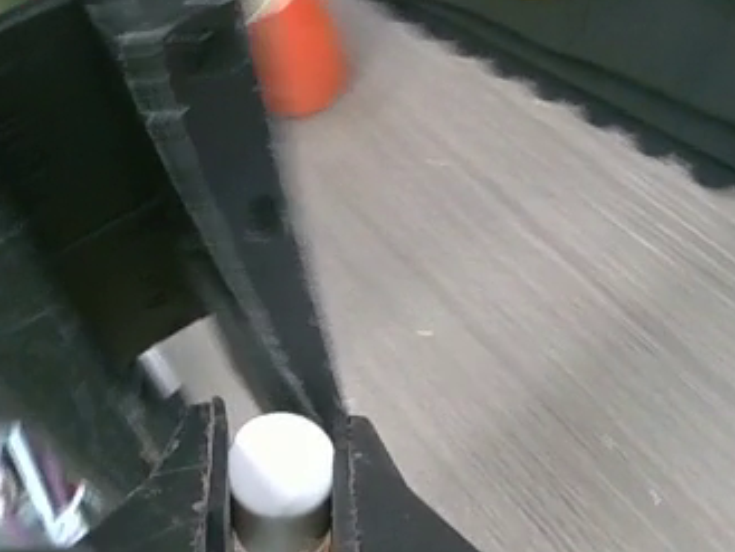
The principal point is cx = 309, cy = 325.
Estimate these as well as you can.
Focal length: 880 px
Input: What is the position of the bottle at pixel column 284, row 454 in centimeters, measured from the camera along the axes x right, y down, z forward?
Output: (-0.3, 1.7, 11.8)
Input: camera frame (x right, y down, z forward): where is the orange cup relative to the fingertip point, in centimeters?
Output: (-0.4, -18.4, 39.3)
